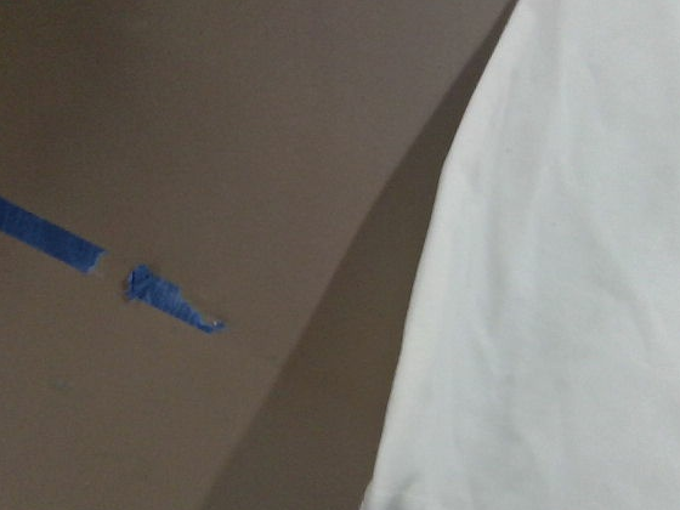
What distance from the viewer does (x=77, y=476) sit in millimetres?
193

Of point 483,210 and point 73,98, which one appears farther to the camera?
point 483,210

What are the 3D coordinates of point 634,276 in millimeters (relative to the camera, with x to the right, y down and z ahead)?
(111, 8, 216)

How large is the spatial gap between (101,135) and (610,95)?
0.603 feet

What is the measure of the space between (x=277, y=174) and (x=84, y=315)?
8.2cm

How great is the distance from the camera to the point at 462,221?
0.207 metres

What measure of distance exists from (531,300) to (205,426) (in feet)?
0.416

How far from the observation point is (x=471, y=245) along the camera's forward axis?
0.683 feet

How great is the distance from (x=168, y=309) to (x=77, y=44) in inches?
3.71

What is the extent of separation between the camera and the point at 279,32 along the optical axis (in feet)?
0.644

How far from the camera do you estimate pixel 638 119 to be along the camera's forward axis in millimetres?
213

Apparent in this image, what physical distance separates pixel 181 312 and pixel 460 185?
110mm

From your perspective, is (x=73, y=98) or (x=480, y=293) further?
(x=480, y=293)

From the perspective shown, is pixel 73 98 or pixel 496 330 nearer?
pixel 73 98

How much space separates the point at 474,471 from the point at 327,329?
0.253 feet

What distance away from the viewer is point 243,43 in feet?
0.639

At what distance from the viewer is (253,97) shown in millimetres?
196

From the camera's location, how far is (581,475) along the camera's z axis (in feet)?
0.709

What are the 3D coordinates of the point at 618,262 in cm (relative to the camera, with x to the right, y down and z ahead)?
(10.5, 0.3, 21.5)

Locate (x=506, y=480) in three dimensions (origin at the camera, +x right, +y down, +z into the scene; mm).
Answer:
(62, 84, 213)

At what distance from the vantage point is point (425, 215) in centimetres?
20.6
